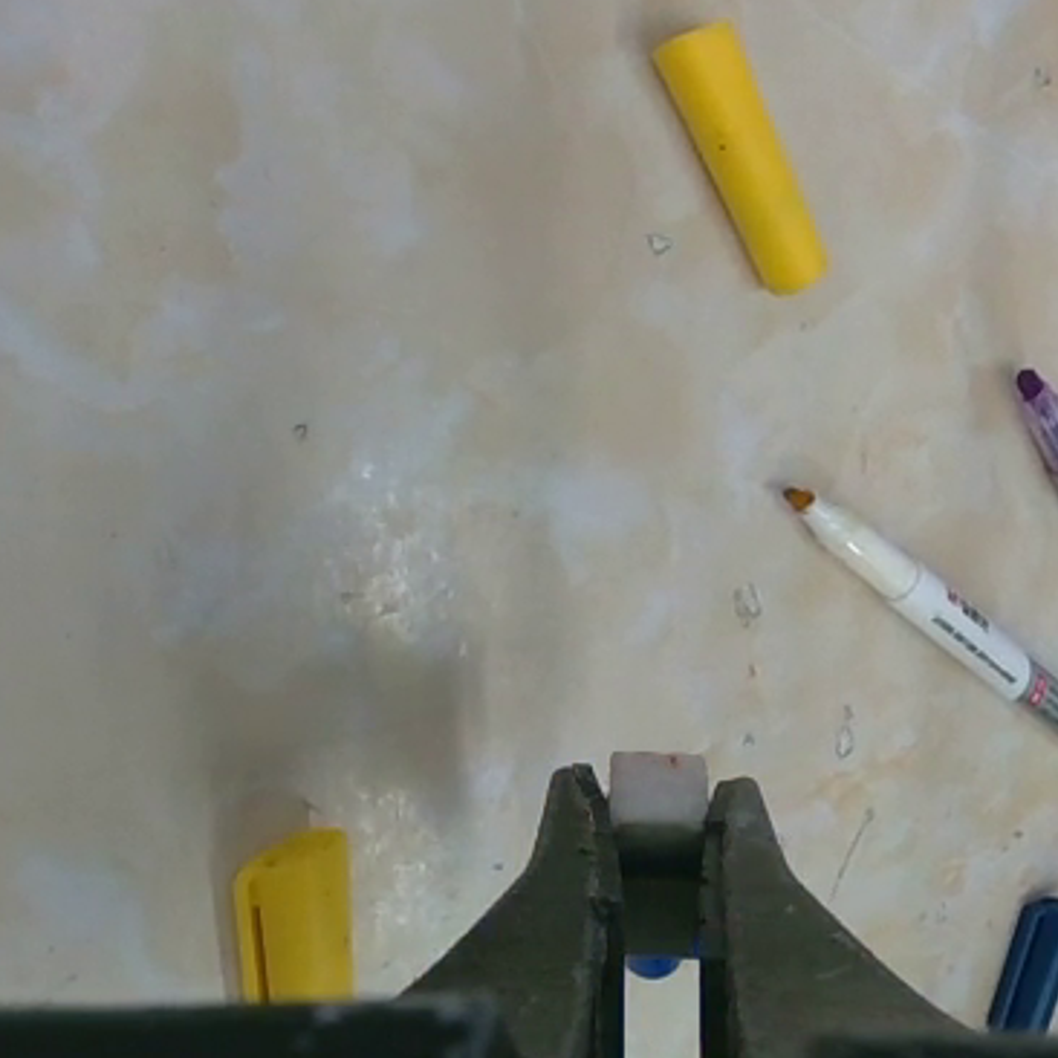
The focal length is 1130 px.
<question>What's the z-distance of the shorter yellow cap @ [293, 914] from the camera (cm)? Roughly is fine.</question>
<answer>15 cm from the camera.</answer>
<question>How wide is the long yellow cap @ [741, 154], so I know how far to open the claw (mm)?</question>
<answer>That'd be about 12 mm.</answer>
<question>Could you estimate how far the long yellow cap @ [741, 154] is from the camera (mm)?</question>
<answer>170 mm or so.</answer>
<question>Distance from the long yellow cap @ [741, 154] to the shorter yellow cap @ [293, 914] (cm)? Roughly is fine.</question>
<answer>The distance is about 13 cm.</answer>
